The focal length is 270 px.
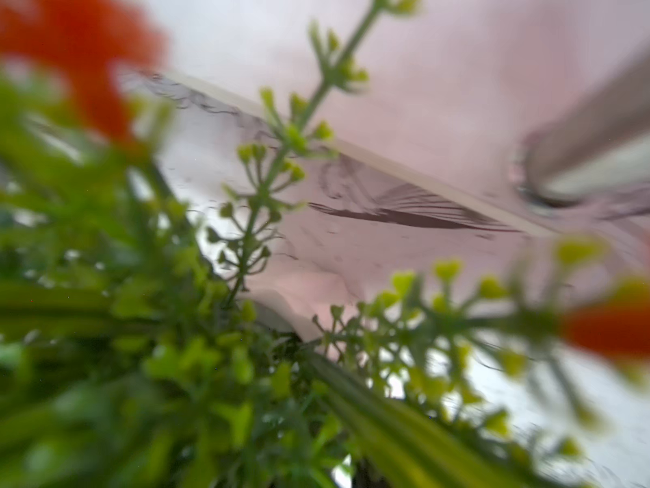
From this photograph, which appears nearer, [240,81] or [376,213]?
[240,81]

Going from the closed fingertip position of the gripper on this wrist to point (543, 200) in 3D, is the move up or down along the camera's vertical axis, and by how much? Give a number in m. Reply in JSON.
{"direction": "up", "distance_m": 0.063}

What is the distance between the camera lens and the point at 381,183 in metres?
0.168

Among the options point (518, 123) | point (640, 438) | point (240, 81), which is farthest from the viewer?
point (640, 438)

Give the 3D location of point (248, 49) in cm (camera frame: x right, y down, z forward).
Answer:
(-3.2, -7.7, 11.6)

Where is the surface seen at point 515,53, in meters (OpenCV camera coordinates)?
(0.069, -0.064, 0.095)

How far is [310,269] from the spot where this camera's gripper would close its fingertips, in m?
0.087

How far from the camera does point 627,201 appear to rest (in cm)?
14.2

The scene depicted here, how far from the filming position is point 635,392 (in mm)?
140

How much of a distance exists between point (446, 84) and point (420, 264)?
0.303ft

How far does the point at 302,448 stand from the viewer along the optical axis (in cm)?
7.1

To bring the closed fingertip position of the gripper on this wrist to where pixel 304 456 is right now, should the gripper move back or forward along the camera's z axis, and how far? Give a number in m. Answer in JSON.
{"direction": "back", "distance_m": 0.031}

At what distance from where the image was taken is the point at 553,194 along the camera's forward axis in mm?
87

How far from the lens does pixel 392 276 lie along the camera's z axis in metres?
0.165

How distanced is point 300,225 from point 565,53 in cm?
14.1

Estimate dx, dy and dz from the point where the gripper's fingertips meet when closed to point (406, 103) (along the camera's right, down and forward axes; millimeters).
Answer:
(26, -99, 7)

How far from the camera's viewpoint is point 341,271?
0.171 meters

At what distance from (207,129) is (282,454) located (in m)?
0.186

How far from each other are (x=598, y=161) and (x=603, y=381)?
0.141 meters

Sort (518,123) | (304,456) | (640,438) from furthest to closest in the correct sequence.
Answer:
1. (640,438)
2. (518,123)
3. (304,456)

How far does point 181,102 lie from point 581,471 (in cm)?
32.0

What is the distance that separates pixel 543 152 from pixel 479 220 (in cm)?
7.8

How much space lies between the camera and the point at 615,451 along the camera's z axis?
0.140 metres

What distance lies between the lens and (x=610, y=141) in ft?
0.203

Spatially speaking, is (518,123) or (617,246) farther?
(617,246)

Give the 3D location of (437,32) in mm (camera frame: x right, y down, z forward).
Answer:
(43, -74, 101)
